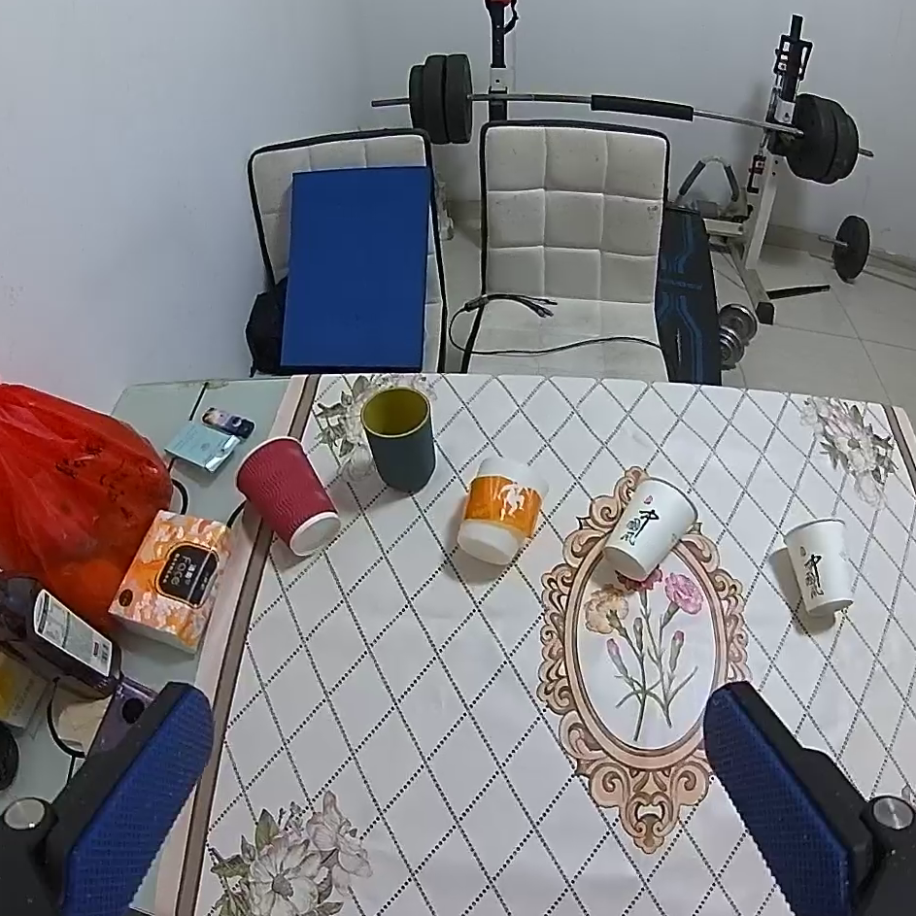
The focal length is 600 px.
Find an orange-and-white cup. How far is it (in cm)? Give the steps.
Pixel: (498, 516)
Opposite edges: (488, 562), (515, 460)
Apparent size = sqrt((515 - 488)^2 + (562 - 460)^2) = 106 px
Actual size ≈ 10.0 cm
Distance = focal length * actual size / apparent size = 600 * 10.0 / 106 = 56.6 cm
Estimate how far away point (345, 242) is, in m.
1.073
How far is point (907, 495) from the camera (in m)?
0.604
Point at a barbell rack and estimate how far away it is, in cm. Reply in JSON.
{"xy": [637, 108], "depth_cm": 149.6}
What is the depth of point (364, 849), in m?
0.449
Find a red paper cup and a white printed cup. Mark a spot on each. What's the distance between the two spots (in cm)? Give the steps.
Red paper cup: pixel (288, 495), depth ≈ 57.7 cm
White printed cup: pixel (647, 524), depth ≈ 54.3 cm
Difference in the image plane ≈ 34.7 cm
Depth difference = 57.7 - 54.3 = 3.4 cm
Distance = sqrt(difference in the image plane^2 + depth difference^2) = sqrt(34.7^2 + 3.4^2) = 34.9 cm
